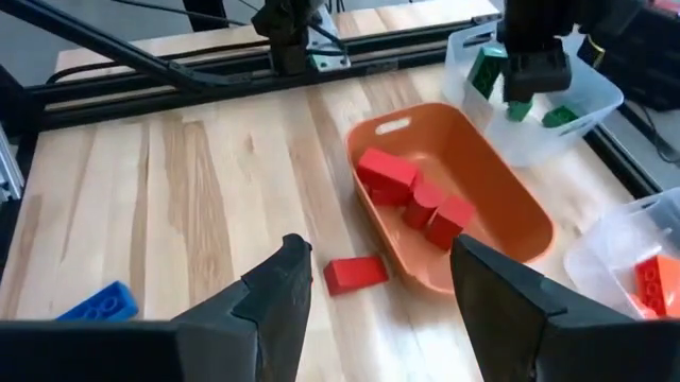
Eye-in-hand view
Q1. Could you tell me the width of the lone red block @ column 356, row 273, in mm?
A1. Approx. 32 mm.

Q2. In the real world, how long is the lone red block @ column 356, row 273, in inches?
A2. Approx. 2.6 in.

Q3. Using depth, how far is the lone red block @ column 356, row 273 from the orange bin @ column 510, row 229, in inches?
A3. Approx. 6.8 in.

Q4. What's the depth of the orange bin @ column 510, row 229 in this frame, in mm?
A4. Approx. 368 mm.

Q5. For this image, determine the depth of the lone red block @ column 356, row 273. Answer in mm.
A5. Approx. 354 mm.

